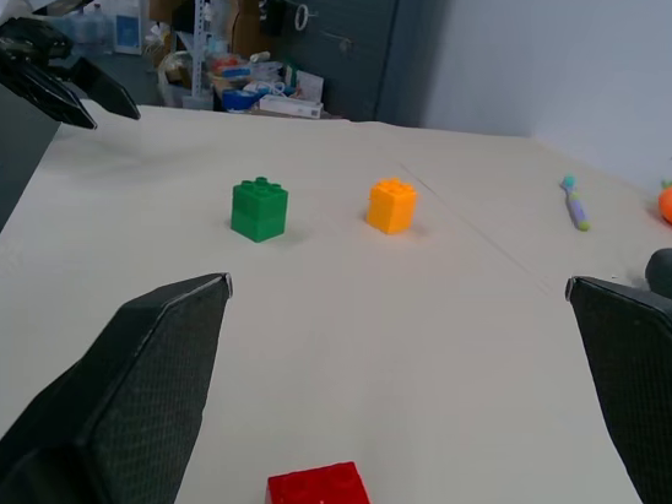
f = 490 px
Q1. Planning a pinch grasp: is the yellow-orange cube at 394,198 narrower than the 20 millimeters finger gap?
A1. No

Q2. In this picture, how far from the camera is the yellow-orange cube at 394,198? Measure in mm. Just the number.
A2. 421

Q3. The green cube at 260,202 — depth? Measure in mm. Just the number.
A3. 364

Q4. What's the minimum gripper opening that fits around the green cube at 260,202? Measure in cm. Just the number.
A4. 4.0

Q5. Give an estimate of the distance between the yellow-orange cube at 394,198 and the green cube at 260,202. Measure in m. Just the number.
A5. 0.118

